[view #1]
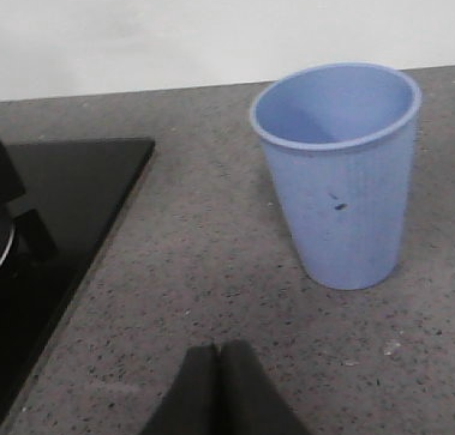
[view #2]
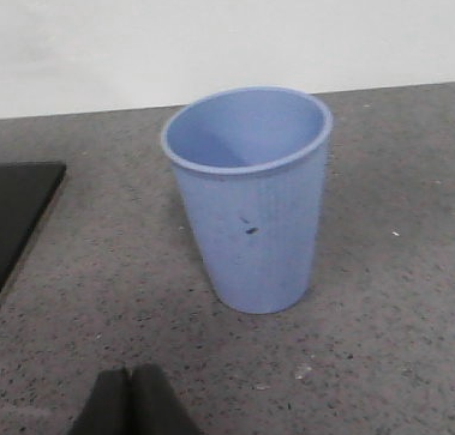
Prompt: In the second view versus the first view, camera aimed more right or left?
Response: Right.

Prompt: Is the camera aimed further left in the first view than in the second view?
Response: Yes.

